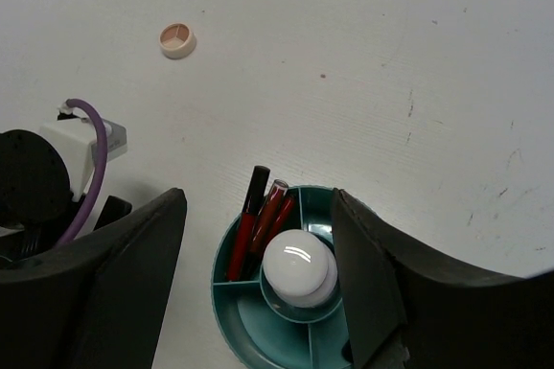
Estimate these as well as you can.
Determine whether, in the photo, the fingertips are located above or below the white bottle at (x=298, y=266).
Above

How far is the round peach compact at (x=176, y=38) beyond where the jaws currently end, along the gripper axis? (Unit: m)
About 0.361 m

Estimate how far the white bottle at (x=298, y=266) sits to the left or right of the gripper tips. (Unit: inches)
0.8 in right

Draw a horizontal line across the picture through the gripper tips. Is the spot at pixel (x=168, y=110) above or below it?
Above

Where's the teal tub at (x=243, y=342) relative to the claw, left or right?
Left

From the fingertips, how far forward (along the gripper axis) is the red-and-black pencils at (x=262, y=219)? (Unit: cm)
About 7.2 cm

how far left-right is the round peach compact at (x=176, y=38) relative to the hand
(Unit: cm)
12.7 cm left

